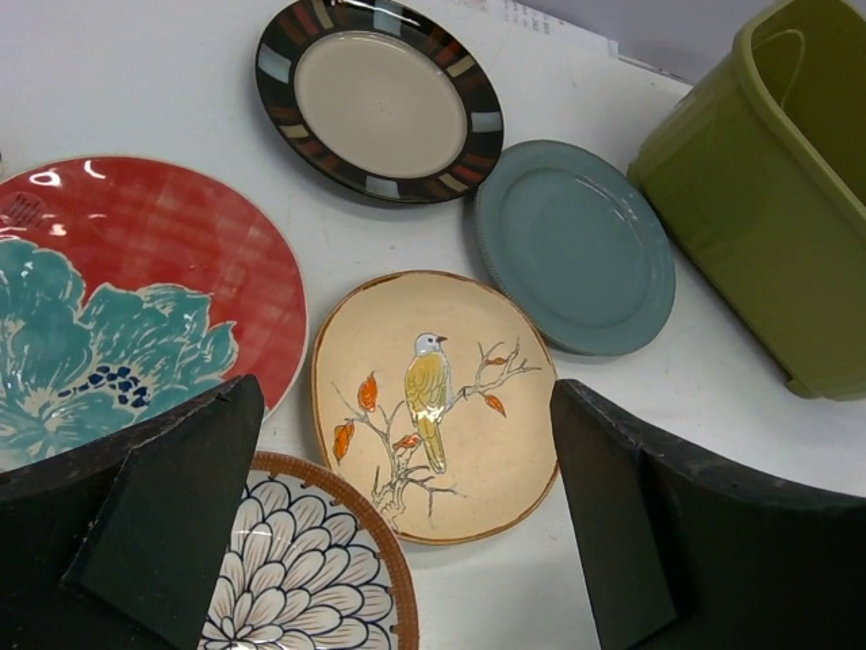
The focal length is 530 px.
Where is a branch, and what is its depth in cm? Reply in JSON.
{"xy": [464, 393], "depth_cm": 40.2}
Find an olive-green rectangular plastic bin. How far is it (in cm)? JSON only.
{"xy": [758, 230], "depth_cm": 47.0}
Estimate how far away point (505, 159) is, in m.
0.488
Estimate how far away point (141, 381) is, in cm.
32.2
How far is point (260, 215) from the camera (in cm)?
37.0
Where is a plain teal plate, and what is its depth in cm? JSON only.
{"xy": [575, 244], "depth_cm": 49.8}
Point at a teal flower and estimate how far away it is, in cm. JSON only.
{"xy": [122, 312], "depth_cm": 33.2}
